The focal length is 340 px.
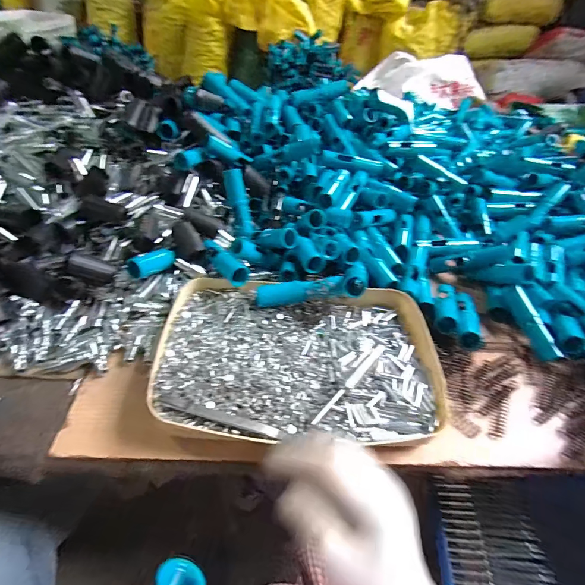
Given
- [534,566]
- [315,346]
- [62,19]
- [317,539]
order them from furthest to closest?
[62,19] → [534,566] → [315,346] → [317,539]

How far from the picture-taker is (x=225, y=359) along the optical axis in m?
0.40

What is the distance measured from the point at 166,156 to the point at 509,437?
2.319 ft

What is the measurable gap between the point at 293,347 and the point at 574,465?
0.36m

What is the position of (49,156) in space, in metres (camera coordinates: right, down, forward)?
(-0.446, -0.251, 0.618)

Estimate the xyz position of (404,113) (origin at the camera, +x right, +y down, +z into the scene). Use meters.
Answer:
(0.248, -0.396, 0.743)

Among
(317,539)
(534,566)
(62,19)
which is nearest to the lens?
(317,539)

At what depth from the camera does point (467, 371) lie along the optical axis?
1.522 ft

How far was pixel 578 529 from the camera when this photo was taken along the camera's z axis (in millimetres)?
561

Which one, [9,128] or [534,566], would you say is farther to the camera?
[9,128]

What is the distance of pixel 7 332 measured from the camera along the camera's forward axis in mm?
437

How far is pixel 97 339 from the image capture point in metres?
0.44

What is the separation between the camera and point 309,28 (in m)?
2.09

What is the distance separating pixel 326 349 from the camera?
437 mm

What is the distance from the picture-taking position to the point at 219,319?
459mm

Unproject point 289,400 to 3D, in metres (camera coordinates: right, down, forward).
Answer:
(-0.004, 0.119, 0.372)

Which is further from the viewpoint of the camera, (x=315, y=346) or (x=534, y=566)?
(x=534, y=566)

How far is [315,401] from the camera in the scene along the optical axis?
0.38m

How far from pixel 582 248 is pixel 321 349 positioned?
53.8 cm

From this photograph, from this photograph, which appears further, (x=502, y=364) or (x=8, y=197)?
(x=8, y=197)

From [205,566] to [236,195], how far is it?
0.76 m

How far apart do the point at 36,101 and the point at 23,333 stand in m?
0.46

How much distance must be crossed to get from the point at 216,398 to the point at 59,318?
274mm
